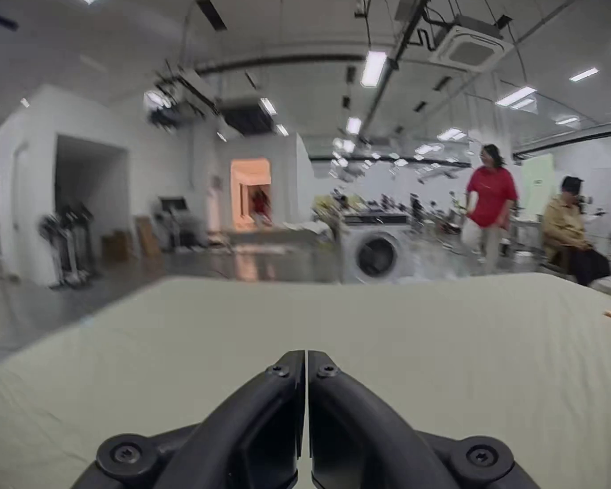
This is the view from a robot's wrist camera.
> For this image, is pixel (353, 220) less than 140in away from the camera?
Yes
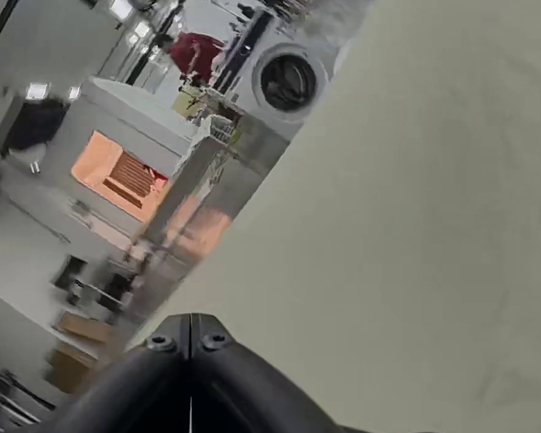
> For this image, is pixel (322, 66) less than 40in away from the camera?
No
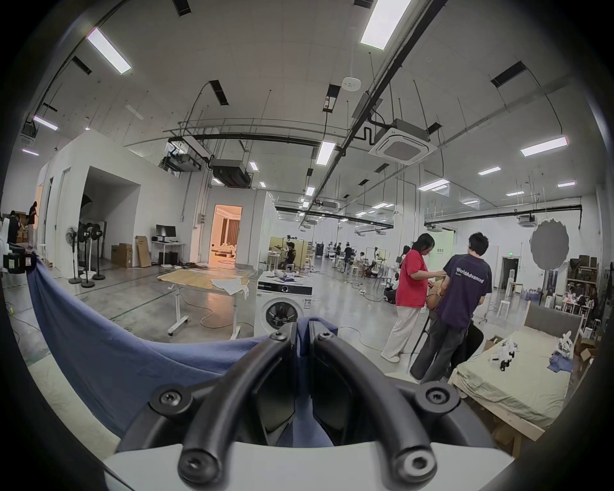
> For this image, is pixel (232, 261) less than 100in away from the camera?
No
